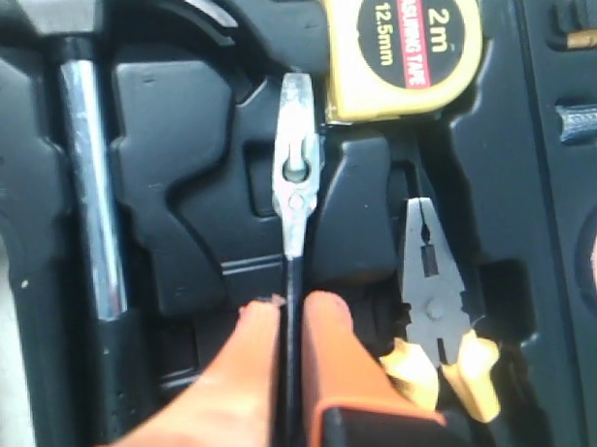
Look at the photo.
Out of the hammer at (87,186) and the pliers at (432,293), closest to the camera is the hammer.
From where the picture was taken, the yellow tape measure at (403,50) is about 0.160 metres away.
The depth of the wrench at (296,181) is 0.149 metres.
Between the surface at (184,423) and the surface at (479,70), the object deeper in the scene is the surface at (479,70).
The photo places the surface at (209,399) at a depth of 0.073 metres.
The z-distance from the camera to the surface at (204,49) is 0.155 metres.
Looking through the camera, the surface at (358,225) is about 0.160 metres away.
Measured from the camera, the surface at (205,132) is 0.151 metres away.
